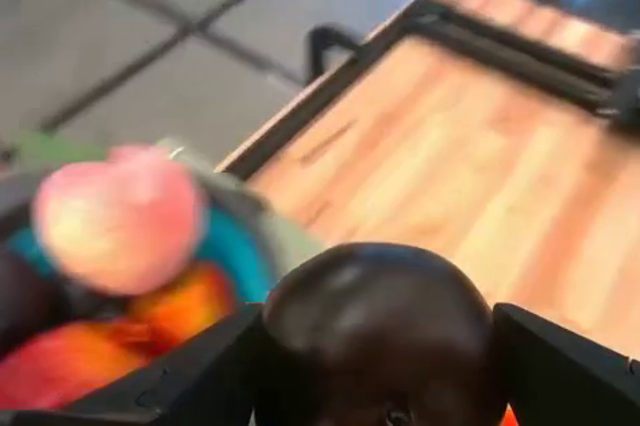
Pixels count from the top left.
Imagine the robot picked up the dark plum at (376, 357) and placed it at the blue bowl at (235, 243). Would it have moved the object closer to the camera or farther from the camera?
Farther.
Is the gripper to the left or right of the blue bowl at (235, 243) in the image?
Right.
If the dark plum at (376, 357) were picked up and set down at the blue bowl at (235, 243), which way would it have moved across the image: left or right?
Left.
